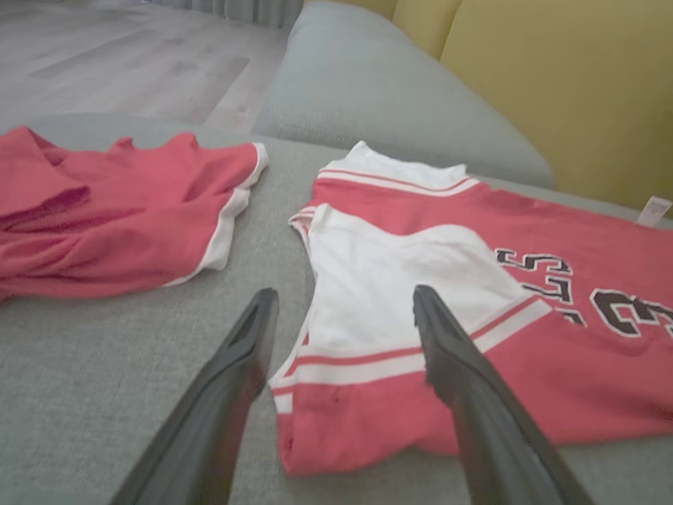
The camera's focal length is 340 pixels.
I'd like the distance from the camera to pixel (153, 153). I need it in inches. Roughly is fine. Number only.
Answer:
12
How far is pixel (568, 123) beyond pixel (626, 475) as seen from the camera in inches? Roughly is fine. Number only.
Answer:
21
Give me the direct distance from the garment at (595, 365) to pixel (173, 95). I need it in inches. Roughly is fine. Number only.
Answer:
65
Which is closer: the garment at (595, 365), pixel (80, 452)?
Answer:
pixel (80, 452)
